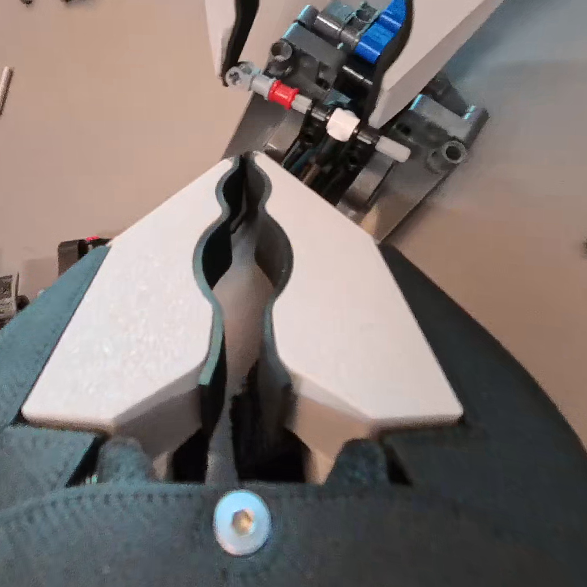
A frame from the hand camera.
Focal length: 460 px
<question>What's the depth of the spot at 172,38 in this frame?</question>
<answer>roughly 175 millimeters</answer>
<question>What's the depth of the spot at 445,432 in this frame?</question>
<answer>roughly 69 millimeters</answer>
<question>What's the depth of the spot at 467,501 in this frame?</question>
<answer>roughly 63 millimeters</answer>
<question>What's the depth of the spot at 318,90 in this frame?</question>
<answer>roughly 142 millimeters</answer>
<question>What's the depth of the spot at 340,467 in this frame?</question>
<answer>roughly 63 millimeters</answer>
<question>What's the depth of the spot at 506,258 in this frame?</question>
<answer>roughly 151 millimeters</answer>
